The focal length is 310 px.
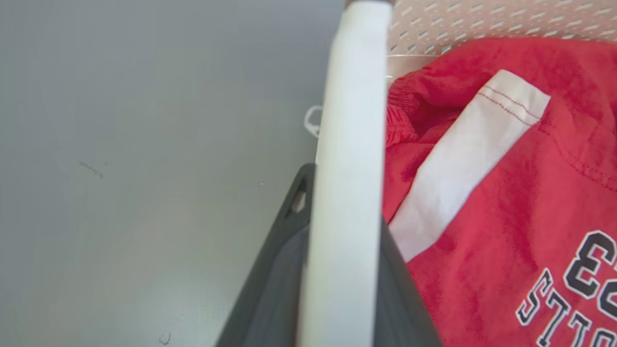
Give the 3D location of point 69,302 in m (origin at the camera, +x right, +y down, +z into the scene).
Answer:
(-0.151, 0.082, 0.199)

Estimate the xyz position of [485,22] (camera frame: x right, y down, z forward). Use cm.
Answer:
(8.0, -6.8, 13.3)

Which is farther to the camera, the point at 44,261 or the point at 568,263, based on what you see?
the point at 44,261

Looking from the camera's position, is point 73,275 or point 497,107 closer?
point 497,107

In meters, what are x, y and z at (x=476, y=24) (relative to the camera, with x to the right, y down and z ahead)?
(0.076, -0.067, 0.134)

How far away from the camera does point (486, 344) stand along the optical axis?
12.6cm

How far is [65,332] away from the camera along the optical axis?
7.83 inches

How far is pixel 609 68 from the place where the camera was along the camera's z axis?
13.5 centimetres

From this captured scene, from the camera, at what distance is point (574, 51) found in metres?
0.134

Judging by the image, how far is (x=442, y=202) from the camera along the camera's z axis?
0.135 meters

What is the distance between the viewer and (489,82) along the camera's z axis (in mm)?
135

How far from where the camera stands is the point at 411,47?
0.149m

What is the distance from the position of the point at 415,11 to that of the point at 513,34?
0.187 ft

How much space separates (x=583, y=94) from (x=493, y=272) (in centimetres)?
9.2

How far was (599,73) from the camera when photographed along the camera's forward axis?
5.29 inches

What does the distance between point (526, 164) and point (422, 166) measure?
43 mm

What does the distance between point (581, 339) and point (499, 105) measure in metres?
0.101

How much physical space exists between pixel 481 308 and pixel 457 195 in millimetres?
47

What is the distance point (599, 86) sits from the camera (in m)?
0.133

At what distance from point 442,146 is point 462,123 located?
0.047 ft

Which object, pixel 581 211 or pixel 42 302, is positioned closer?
pixel 581 211
